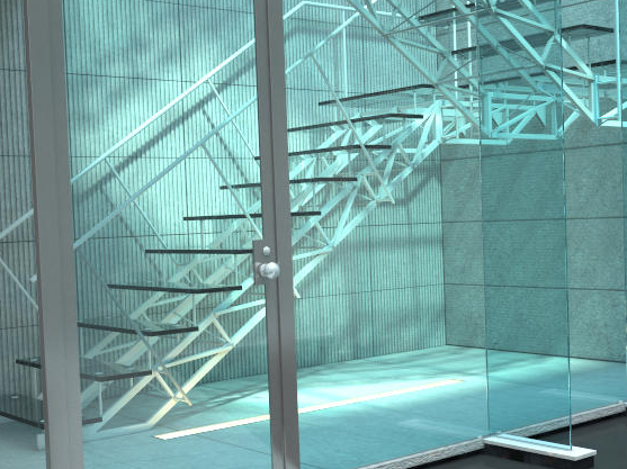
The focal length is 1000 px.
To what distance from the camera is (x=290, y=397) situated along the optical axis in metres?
3.22

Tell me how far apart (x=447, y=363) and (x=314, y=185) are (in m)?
0.91

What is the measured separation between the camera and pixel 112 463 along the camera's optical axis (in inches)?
111

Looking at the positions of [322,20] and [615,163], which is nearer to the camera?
[322,20]

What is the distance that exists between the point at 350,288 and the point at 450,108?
32.4 inches

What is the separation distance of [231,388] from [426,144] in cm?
118

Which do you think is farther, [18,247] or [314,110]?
[18,247]

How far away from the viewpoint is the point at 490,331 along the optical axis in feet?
12.5

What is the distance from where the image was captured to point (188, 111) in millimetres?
2997

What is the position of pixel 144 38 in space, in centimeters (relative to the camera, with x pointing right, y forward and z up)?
(-49, 290, 57)

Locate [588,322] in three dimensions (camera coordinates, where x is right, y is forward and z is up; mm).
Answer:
(1172, 4264, -376)

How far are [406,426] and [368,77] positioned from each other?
1246 mm

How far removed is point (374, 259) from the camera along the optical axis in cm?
347

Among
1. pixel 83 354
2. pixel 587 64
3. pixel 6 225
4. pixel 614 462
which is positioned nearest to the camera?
pixel 83 354

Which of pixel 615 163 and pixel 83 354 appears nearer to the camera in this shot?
pixel 83 354

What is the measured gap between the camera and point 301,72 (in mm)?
3271

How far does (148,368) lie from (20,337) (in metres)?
2.02

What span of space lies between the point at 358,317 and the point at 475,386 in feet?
2.19

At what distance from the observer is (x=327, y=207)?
3336 mm

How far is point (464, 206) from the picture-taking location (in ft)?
12.4

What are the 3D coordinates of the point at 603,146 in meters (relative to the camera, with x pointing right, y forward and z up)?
(1.25, 4.34, 0.38)

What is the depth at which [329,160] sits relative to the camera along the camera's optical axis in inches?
132

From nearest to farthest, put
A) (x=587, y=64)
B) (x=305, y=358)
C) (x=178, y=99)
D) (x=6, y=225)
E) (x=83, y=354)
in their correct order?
(x=83, y=354), (x=178, y=99), (x=305, y=358), (x=587, y=64), (x=6, y=225)
